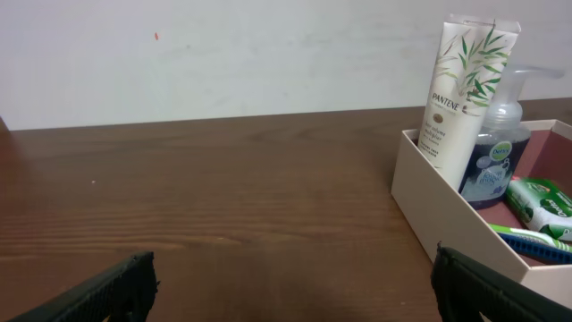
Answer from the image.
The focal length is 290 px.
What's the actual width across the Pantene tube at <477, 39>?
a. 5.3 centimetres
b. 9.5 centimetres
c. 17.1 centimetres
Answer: a
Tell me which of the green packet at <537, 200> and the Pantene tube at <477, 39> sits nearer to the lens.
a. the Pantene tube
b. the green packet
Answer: a
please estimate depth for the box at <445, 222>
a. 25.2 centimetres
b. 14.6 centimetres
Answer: a
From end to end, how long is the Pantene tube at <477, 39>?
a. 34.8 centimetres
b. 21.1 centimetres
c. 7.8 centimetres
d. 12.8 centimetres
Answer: d
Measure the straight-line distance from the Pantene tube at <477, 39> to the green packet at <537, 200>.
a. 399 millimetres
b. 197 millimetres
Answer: b
